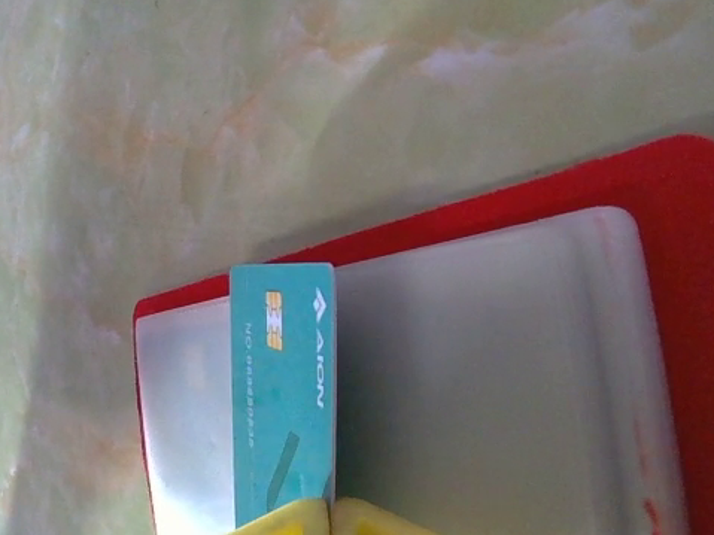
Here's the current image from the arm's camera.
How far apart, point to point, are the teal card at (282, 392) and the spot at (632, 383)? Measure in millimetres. Somewhere around 58 mm.
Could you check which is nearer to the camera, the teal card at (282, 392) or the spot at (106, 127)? The nearer one is the teal card at (282, 392).
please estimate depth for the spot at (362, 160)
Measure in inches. Roughly 4.5 in.
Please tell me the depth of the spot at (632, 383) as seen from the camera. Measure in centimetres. I'd estimate 7.9 cm.
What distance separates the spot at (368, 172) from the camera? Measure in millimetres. Its depth is about 113 mm.
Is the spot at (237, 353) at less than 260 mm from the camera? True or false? true
